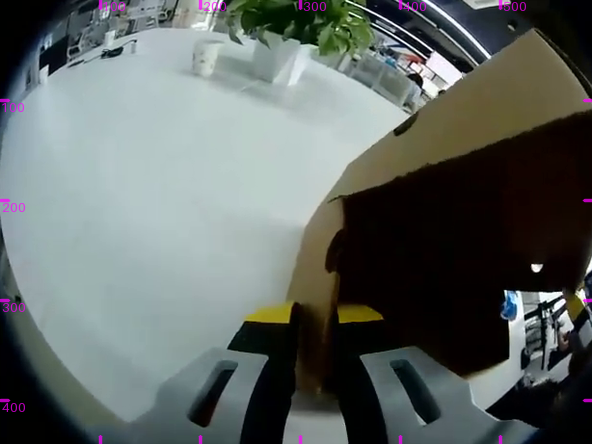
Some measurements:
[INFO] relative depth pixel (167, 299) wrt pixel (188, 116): -118mm
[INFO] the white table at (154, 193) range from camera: 174mm
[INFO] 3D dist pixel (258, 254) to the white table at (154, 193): 127mm
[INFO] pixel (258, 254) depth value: 184mm
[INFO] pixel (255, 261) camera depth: 179mm
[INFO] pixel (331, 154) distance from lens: 313mm
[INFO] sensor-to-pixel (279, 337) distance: 76mm
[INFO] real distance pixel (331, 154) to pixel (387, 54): 6317mm
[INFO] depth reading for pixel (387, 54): 3867mm
